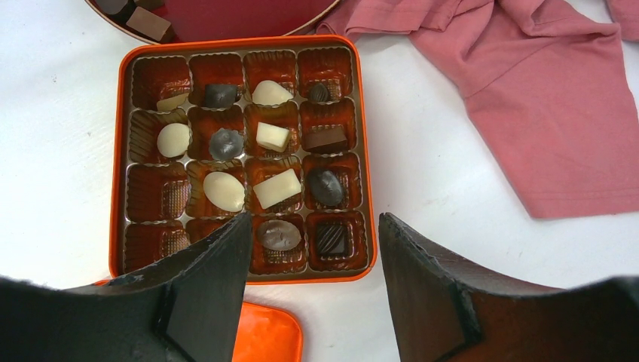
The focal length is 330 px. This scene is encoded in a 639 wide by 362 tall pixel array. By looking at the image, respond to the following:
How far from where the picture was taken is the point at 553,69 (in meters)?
0.303

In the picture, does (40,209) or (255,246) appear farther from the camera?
(40,209)

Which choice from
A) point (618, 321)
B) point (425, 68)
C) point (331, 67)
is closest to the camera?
point (618, 321)

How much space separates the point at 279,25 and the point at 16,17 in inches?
10.03

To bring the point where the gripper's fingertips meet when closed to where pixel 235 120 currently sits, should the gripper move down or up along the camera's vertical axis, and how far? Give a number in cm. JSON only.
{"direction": "up", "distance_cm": 6.7}

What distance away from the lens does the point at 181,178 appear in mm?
264

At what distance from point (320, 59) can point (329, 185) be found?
4.10 inches

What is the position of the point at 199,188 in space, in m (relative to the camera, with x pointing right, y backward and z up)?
(-0.094, -0.258, -0.005)

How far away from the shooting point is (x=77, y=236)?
0.278 meters

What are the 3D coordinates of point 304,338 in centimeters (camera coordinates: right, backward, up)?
(-1.1, -26.4, -12.7)

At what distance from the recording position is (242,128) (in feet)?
0.874

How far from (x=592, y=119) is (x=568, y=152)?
0.047m

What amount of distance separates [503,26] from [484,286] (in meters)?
0.323

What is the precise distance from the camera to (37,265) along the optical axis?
10.77 inches

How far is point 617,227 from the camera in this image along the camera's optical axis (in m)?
0.282

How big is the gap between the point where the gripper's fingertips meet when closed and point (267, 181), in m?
0.123

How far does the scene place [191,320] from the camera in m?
0.077

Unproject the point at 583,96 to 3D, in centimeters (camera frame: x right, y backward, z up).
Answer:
(24.7, -29.9, 8.0)

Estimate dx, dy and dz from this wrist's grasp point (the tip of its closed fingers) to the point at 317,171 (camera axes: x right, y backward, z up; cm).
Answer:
(0.1, -11.4, 2.5)

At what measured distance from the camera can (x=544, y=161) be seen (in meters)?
0.281

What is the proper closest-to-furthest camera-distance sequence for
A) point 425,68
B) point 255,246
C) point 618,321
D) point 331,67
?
point 618,321 → point 255,246 → point 331,67 → point 425,68

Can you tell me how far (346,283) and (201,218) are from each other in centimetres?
12.9

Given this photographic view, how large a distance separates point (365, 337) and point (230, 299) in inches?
7.47

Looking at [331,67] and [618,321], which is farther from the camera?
[331,67]

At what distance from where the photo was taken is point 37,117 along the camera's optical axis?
0.971 feet

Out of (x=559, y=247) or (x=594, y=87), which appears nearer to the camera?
(x=559, y=247)

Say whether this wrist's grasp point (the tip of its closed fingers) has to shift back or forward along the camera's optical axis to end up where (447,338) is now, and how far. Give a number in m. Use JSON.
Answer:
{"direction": "back", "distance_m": 0.078}
